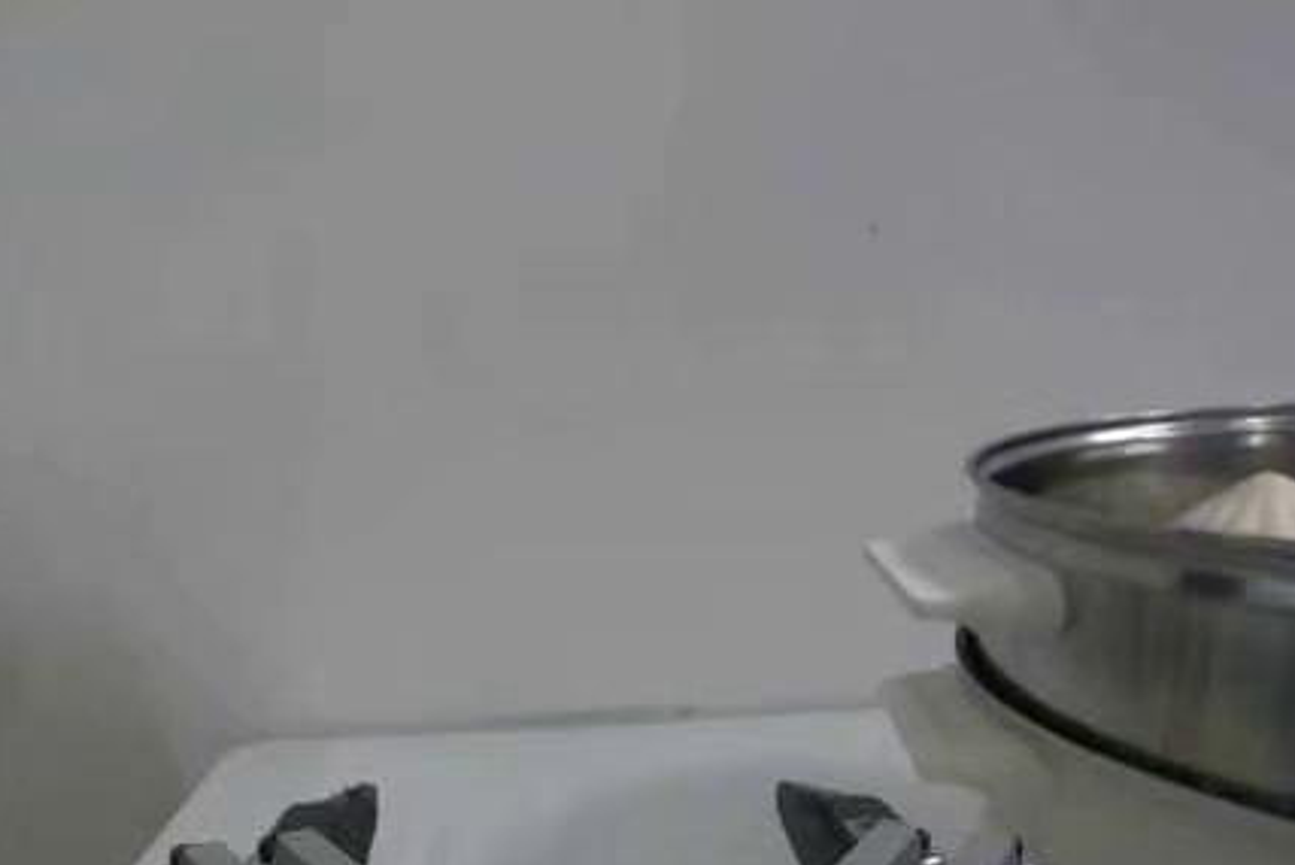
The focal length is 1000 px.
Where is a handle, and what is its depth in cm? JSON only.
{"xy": [959, 581], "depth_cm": 32.3}
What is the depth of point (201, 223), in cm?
65.3
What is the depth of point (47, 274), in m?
0.669
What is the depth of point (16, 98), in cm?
64.0
